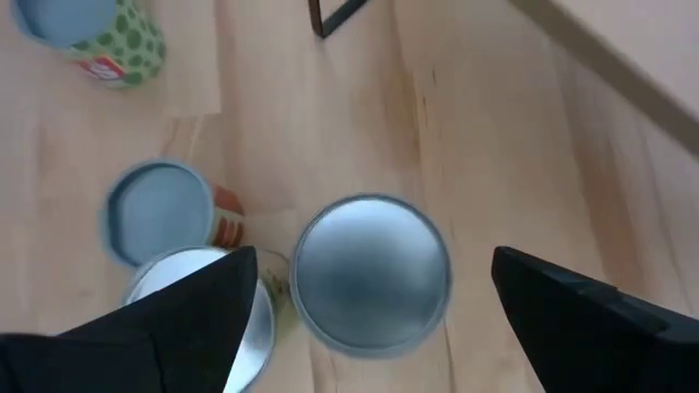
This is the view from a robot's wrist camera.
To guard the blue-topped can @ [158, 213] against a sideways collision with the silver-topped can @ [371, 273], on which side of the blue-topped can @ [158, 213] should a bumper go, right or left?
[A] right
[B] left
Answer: [A] right
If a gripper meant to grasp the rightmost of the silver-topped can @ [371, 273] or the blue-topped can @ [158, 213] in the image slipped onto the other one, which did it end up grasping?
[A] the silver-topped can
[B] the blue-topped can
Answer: [B] the blue-topped can
